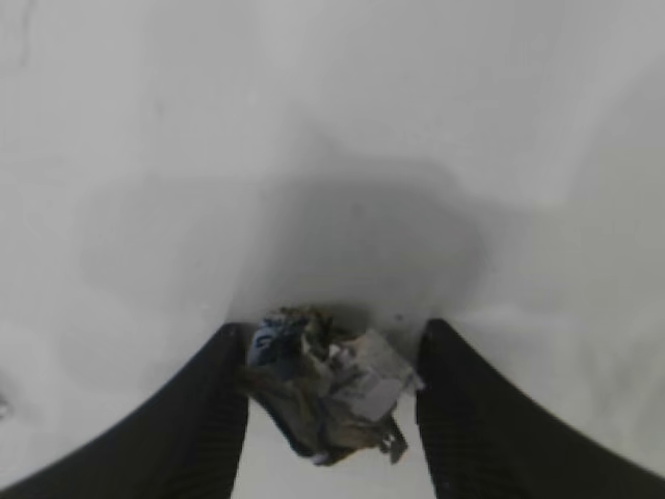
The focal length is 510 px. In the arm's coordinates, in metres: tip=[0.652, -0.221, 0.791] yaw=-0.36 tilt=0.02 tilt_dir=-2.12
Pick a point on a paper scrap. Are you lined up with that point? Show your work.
Paper scrap: pixel (327, 390)
Going straight down, the gripper lands at: (329, 337)
Offset right in the image ≈ -0.001 m
Offset up in the image ≈ 0.005 m, after correcting for the viewing angle (in raw pixels, the point is below the landing spot)
Image right, in the arm's axes = (cos(yaw), sin(yaw)) = (cos(-0.36), sin(-0.36)) = (0.936, -0.352)
Image up, in the arm's axes = (-sin(yaw), cos(yaw)) = (0.352, 0.936)
Move = offset right × image right + offset up × image up = -0.001 × (0.936, -0.352) + 0.005 × (0.352, 0.936) = (0.001, 0.005) m
Target = tip + move = (0.652, -0.221) + (0.001, 0.005) = (0.653, -0.216) m
Distance to move = √(0.001² + 0.005²) = 0.005 m
Lined up (within 0.02 m)? 0.005 < 0.02, so yes
